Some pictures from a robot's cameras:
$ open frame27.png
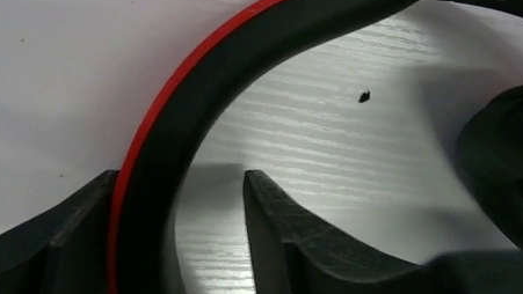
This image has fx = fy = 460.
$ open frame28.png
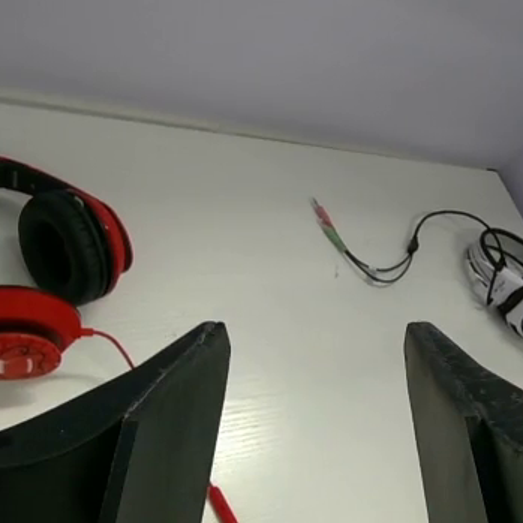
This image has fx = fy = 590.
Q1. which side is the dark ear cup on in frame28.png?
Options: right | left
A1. left

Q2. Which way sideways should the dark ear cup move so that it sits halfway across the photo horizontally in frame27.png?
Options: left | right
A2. left

